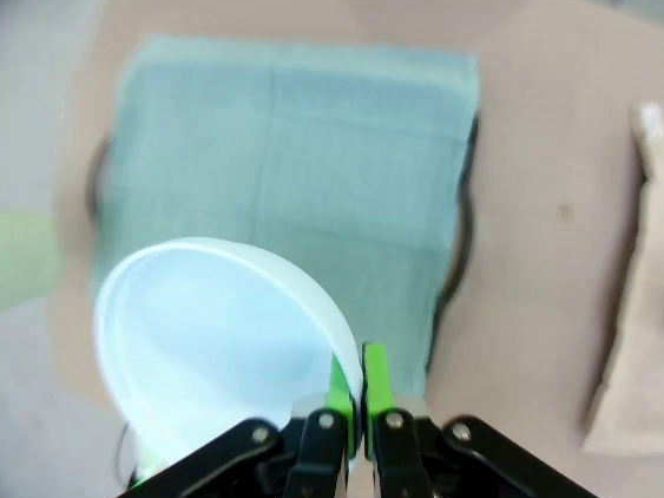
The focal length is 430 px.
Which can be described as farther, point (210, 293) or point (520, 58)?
point (520, 58)

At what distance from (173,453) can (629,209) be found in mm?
426

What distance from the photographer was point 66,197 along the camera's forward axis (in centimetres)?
49.0

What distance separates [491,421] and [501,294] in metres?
0.133

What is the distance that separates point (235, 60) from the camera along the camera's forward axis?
16.00 inches

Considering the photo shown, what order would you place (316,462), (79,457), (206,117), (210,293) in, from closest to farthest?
(316,462) < (210,293) < (206,117) < (79,457)

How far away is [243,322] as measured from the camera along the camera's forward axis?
0.154 meters

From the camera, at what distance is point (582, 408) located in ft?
1.211

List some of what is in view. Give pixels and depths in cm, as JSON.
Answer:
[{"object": "light blue round bowl", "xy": [214, 340], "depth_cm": 15.7}, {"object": "green cloth mat", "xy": [291, 158], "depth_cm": 41.3}]

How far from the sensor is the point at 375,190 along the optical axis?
396 mm

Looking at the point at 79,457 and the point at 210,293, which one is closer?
the point at 210,293

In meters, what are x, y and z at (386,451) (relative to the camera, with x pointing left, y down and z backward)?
(-0.012, 0.047, -0.092)

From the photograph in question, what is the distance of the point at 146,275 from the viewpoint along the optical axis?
0.472 feet

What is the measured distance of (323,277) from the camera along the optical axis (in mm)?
414

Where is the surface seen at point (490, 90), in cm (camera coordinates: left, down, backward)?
(-15.1, -15.4, -37.5)

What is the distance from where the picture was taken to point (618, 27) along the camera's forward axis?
336mm

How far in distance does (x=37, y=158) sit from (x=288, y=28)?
1454 millimetres

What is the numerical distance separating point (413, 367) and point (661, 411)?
0.284 meters
